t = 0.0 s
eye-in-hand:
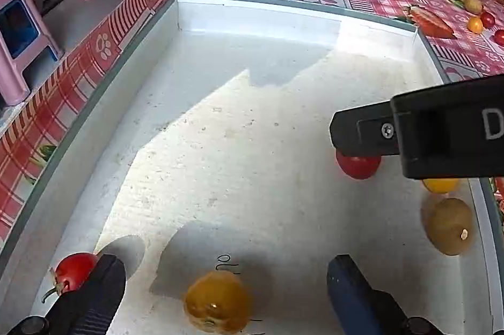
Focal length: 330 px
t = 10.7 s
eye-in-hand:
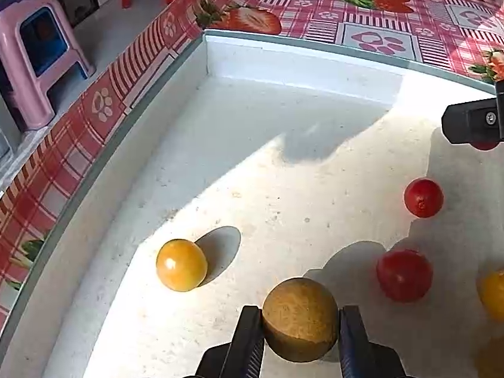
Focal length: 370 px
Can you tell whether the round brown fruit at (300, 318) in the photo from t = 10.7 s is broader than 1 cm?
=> yep
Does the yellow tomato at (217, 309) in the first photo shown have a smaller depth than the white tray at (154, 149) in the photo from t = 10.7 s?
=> yep
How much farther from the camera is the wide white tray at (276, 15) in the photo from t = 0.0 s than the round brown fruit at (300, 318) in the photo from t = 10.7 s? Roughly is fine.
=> 14 cm
